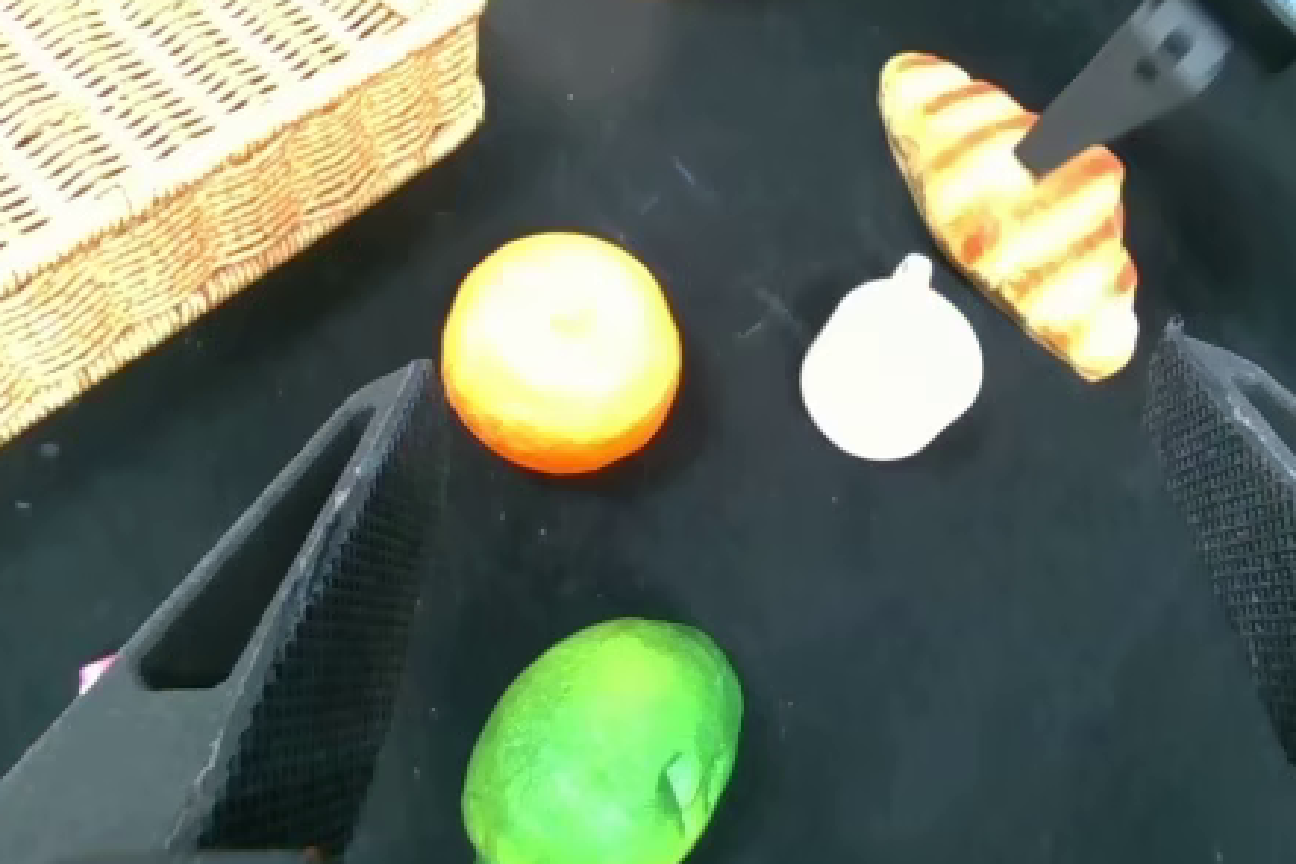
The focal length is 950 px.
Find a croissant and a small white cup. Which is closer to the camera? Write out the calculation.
Croissant: pixel (1027, 233), depth ≈ 35.5 cm
Small white cup: pixel (891, 365), depth ≈ 31.4 cm
Comparison: 31.4 < 35.5
Answer: small white cup
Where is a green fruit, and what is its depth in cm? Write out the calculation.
Position in the image: (603, 756)
Endpoints: (489, 717), (705, 825)
Size in the image = sqrt((705 - 489)^2 + (825 - 717)^2) = 241 px
Physical size ≈ 6.1 cm
Distance from the camera = focal length * physical size / size in the image = 950 * 6.1 / 241 = 24.0 cm
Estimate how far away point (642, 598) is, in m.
0.301
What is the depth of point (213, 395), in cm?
29.7
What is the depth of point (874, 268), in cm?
37.7
